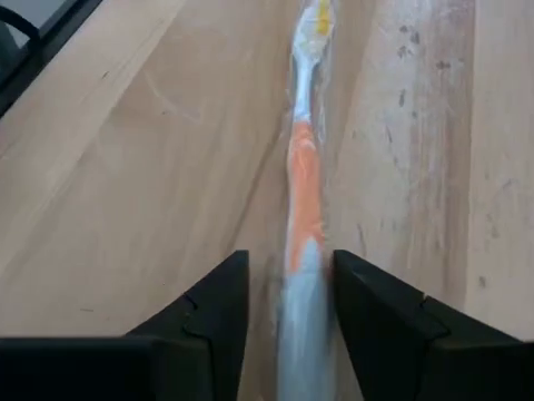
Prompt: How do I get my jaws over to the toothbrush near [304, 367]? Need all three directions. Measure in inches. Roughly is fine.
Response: 0 inches to the right, 1 inch down, 1 inch back.

